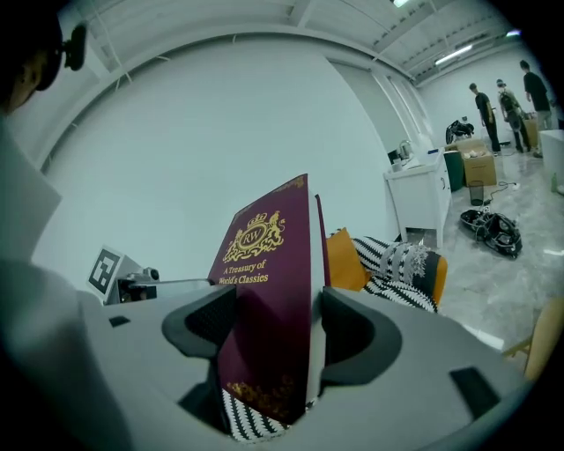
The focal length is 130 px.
So how far away from us is pixel (318, 128) in this picture?
[a] 0.881 meters
[b] 0.470 meters
-> a
So how far away from us is pixel (366, 175) in this picture?
[a] 1.017 meters
[b] 0.653 meters
-> a
So how far away from us is pixel (211, 254) in this picture?
[a] 0.408 meters
[b] 0.735 meters
[c] 0.227 meters
[d] 0.126 meters
-> b
So how far away from us is pixel (285, 148) in this picture?
[a] 0.419 meters
[b] 0.823 meters
-> b
So how far away from us is pixel (332, 231) in this picture?
[a] 0.663 meters
[b] 0.467 meters
[c] 0.939 meters
-> c
